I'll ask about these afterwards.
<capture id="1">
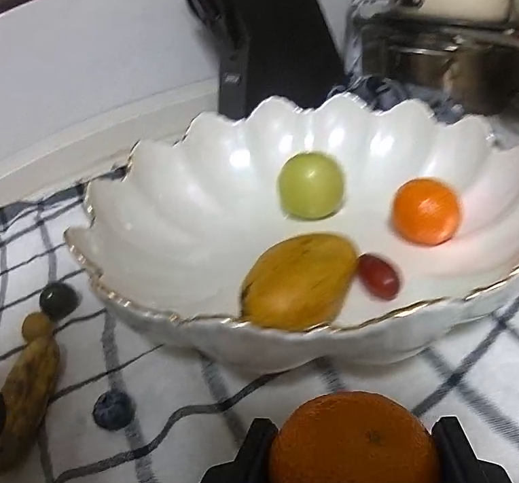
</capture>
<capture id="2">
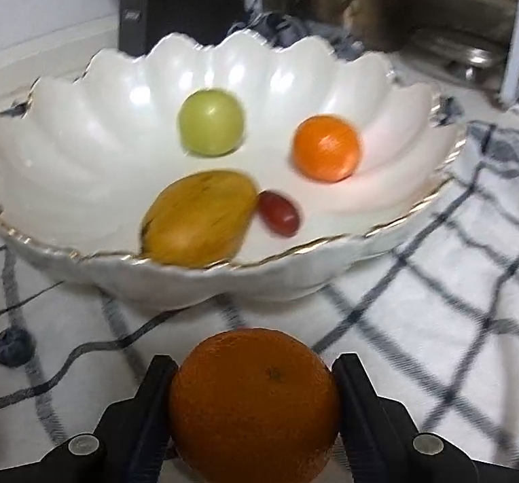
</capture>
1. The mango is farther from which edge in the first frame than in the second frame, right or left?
left
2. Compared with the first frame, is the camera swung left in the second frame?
no
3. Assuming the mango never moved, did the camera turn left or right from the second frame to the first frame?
left
